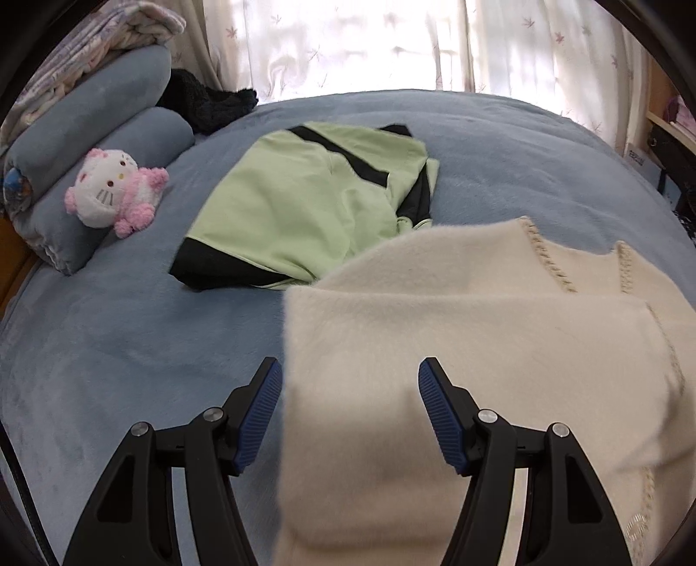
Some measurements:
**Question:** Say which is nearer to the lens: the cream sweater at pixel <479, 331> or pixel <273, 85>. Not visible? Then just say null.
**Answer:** The cream sweater at pixel <479, 331>.

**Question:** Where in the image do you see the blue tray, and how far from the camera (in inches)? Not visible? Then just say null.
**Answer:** null

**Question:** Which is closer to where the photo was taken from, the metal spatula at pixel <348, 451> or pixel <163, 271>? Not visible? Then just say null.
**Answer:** null

